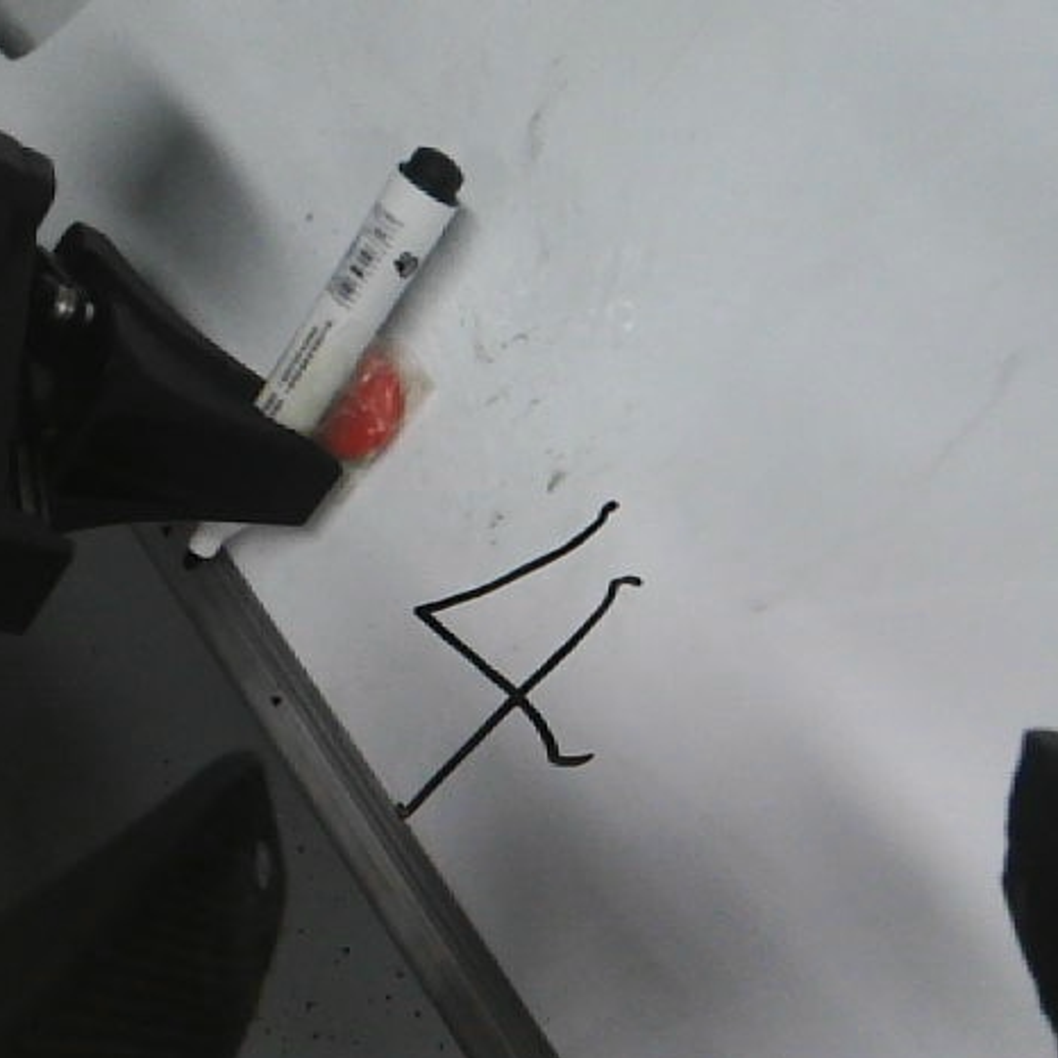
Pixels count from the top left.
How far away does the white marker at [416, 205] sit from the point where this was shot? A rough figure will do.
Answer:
256 millimeters
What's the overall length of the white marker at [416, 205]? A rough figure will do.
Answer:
75 millimeters
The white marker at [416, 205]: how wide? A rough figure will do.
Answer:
15 millimeters
